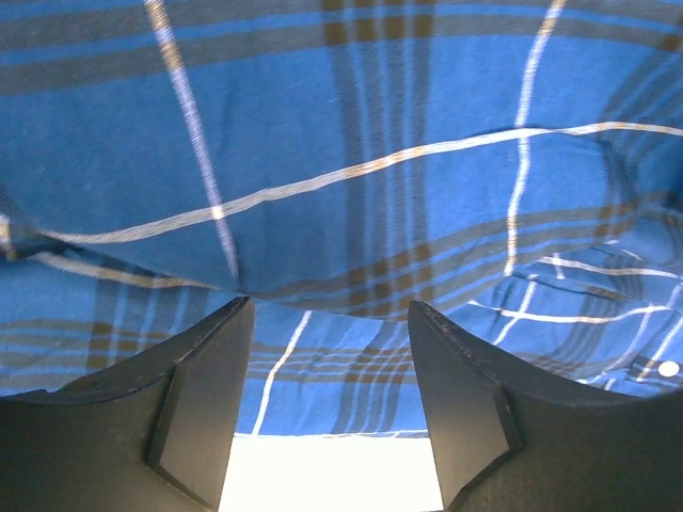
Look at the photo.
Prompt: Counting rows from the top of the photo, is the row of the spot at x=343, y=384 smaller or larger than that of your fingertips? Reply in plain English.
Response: The row number is larger for the spot at x=343, y=384.

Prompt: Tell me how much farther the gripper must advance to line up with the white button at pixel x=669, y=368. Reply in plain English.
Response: Along the tool axis, the white button at pixel x=669, y=368 sits beyond the tool tip by 5.7 centimeters.

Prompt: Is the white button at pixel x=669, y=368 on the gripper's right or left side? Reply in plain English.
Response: For alignment with the white button at pixel x=669, y=368, the direction of travel is right.

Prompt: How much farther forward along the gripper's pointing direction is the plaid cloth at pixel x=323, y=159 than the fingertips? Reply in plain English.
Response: Counting only the direction the gripper points, the plaid cloth at pixel x=323, y=159 is ahead of the jaw tips by 3.4 centimeters.

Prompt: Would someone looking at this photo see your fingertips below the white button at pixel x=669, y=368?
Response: No.

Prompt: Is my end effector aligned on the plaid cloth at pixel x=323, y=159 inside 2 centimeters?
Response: No.

